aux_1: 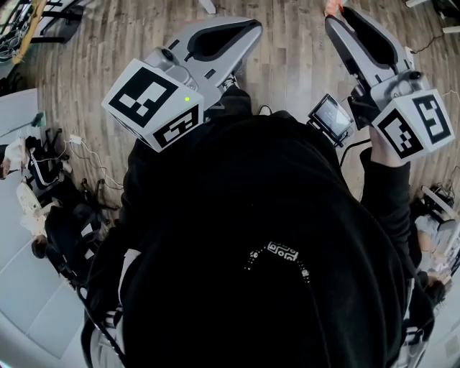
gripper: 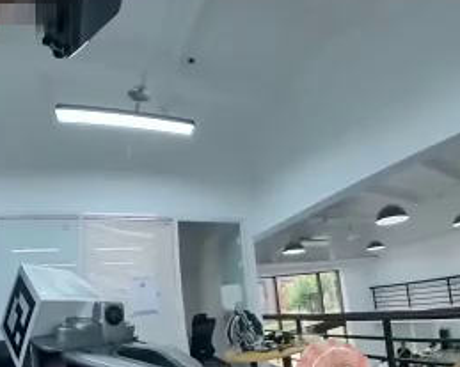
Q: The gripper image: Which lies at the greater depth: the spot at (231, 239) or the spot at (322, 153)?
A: It would be the spot at (231, 239).
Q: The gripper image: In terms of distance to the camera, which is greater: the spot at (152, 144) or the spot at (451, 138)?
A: I'd go with the spot at (152, 144).
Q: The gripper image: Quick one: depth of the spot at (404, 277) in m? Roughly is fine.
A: The depth is 6.1 m.
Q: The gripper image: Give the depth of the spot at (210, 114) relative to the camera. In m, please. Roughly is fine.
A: It's about 3.4 m away.
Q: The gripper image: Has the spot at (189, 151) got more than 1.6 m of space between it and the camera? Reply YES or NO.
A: YES
